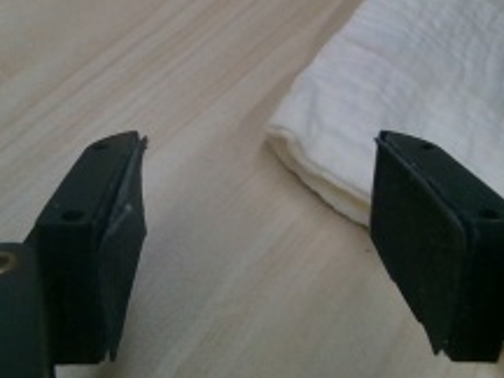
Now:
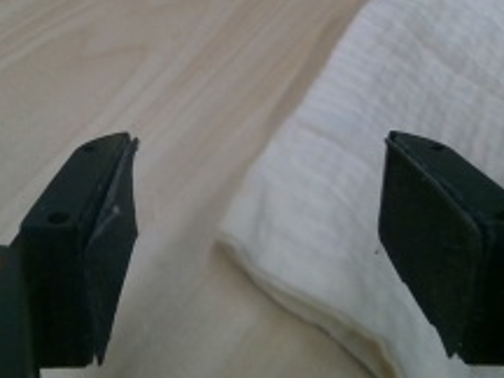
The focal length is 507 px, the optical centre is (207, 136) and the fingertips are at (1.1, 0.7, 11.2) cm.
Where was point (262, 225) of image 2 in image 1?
[314, 123]
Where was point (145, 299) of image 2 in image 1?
[188, 191]
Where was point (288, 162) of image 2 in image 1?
[336, 72]
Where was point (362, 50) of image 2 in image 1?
out of view
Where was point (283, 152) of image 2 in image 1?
[331, 64]
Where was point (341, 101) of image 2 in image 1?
[389, 21]
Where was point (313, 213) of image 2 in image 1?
[364, 116]
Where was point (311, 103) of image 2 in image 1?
[359, 22]
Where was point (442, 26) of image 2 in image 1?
out of view
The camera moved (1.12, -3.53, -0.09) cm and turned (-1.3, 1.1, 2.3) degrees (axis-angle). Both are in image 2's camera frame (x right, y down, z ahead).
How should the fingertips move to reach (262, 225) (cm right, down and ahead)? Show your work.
Match in image 1: (314, 123)
Lens distortion: small
With the camera's turn undone = (314, 123) rotated by (1.3, -1.1, -2.3) degrees = (303, 107)
Shift in y = 107 − 225 = -118 px
Pixels from centre = 107 − 136 = -29 px
Depth = (focal length × move down − pixels from centre × move ahead) / shift = (507 × (-3.53) − (-29) × (-0.09)) / (-118) = (-1789.71 − 2.61) / (-118) = -1792.32 / (-118) = 15.2 cm
Right of the camera = (x − centre x) × depth / focal length = (262 − 207) × 15.2 / 507 = 1.6 cm
Down from the camera = (y − centre y) × depth / focal length = (225 − 136) × 15.2 / 507 = 2.7 cm
From the fingertips = (right, down, depth) − fingertips = (1.6, 2.7, 15.2) − (1.1, 0.7, 11.2) = (0.5, 2.0, 4.0) cm
If I closed now, would that point be between the fingertips? no
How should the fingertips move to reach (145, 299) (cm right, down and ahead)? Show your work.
Match in image 1: (188, 191)
Lens distortion: small
With the camera's turn undone = (188, 191) rotated by (1.3, -1.1, -2.3) degrees = (180, 180)
Shift in y = 180 − 299 = -119 px
Pixels from centre = 180 − 136 = 44 px
Depth = (focal length × move down − pixels from centre × move ahead) / shift = (507 × (-3.53) − 44 × (-0.09)) / (-119) = (-1789.71 − (-3.96)) / (-119) = -1785.75 / (-119) = 15.0 cm
Right of the camera = (x − centre x) × depth / focal length = (145 − 207) × 15.0 / 507 = -1.8 cm
Down from the camera = (y − centre y) × depth / focal length = (299 − 136) × 15.0 / 507 = 4.8 cm
From the fingertips = (right, down, depth) − fingertips = (-1.8, 4.8, 15.0) − (1.1, 0.7, 11.2) = (-2.9, 4.1, 3.8) cm
If I closed now, would that point be between the fingertips? no
